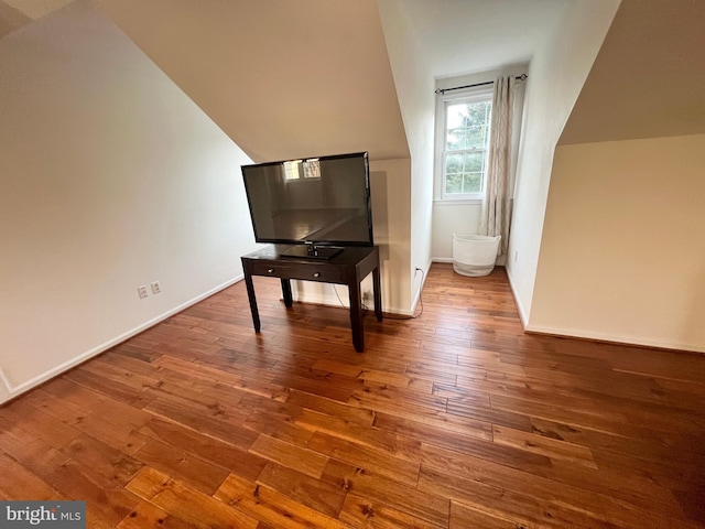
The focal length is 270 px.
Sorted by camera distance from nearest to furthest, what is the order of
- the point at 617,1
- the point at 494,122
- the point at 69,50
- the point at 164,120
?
the point at 617,1, the point at 69,50, the point at 164,120, the point at 494,122

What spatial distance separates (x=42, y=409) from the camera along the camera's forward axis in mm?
1614

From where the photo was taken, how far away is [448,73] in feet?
9.84

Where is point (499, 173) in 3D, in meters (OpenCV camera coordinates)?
(1.75, -1.08, 3.17)

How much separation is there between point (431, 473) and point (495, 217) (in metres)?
3.00

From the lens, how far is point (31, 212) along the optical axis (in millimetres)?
1733

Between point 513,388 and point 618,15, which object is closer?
point 618,15

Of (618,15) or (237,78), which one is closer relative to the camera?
(618,15)

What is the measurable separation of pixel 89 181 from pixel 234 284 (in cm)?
173

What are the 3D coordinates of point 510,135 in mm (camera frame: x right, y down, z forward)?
(1814, -1485, 3059)

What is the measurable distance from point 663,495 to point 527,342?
100cm

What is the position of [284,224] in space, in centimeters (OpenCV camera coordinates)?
(-55, -32, 215)

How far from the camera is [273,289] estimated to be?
3.18 metres

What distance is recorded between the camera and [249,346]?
2.11m

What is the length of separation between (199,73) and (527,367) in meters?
2.77

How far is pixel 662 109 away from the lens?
54.0 inches

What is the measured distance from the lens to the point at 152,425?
1454 mm

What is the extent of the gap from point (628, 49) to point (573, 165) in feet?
2.26

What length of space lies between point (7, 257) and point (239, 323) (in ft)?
4.89

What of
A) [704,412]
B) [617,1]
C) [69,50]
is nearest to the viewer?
[617,1]

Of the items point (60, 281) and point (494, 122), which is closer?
point (60, 281)

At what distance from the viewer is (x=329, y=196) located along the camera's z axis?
1943 millimetres

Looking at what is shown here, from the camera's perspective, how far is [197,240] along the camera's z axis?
9.73ft
